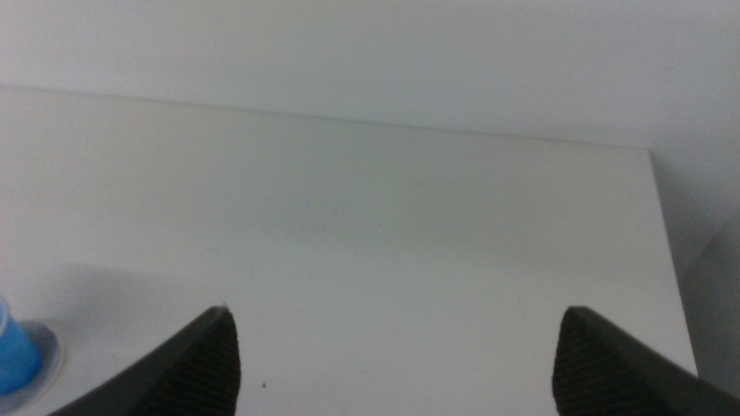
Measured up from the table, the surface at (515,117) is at 3.4cm.
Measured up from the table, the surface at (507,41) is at 13.3cm.
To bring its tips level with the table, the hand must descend 32.1cm.
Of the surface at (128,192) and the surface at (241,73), the surface at (128,192) is lower.
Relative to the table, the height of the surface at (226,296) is 0.0cm.
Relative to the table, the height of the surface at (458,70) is 9.3cm.
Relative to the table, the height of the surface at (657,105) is 6.4cm.
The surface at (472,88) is 7.1cm above the table.
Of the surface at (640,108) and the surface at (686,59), the surface at (686,59) is higher.
